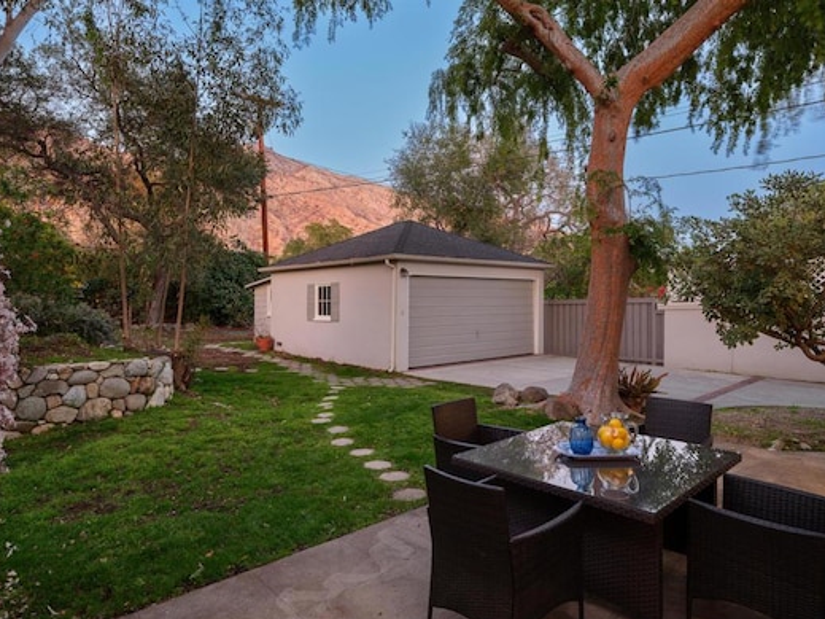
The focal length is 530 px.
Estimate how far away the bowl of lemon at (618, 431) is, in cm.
286.3
